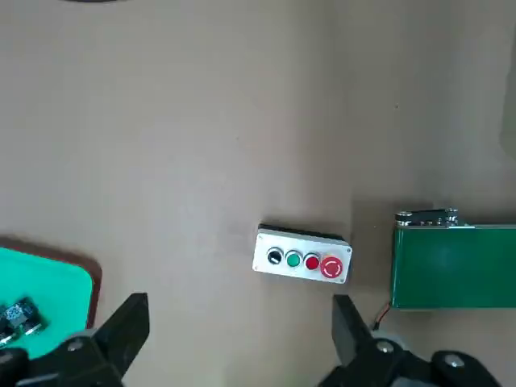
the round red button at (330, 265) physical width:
1.5 inches
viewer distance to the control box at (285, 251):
21.8 inches
